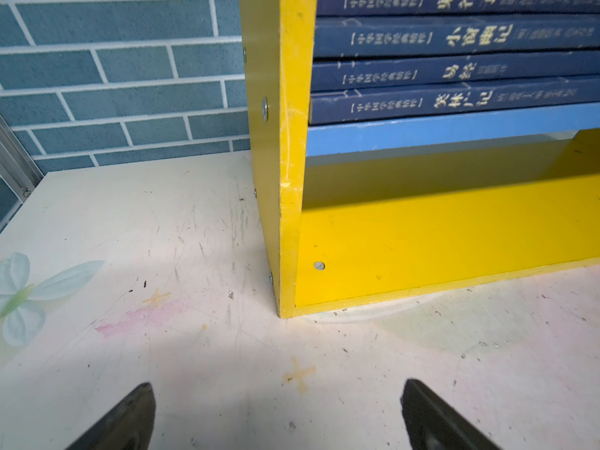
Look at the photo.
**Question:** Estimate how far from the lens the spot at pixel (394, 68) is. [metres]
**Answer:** approximately 0.107 metres

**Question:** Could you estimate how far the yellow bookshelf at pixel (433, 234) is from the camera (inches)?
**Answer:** approximately 10.5 inches

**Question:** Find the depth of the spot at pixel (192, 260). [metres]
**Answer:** approximately 0.239 metres

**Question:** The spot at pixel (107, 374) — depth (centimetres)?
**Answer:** approximately 16.2 centimetres

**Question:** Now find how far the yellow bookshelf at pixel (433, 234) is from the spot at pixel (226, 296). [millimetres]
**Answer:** approximately 210 millimetres

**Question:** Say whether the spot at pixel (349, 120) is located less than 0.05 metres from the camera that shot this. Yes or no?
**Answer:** no

